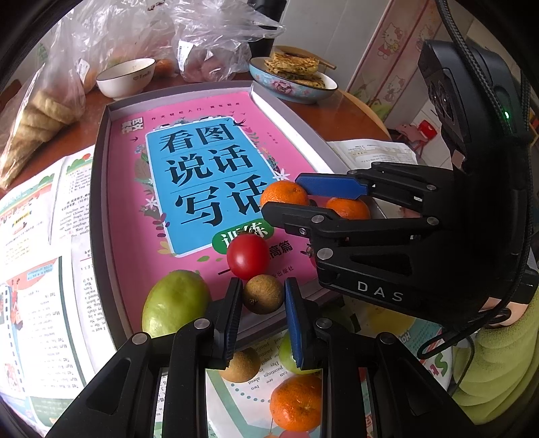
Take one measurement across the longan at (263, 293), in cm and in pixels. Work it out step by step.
Physical size ~ 2.3 cm
Endpoints: (263, 274), (263, 314)
Apparent size = 314 - 274 = 40 px
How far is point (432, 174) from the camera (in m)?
0.110
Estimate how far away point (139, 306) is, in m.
0.116
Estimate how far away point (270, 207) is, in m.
0.137
